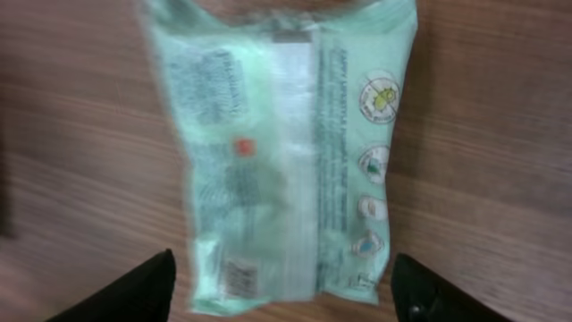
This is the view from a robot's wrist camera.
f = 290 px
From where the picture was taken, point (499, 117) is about four inches away.
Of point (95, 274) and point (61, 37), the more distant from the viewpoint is point (95, 274).
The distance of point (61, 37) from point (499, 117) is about seven inches.
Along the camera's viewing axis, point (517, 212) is four inches out.
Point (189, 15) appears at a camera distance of four inches.
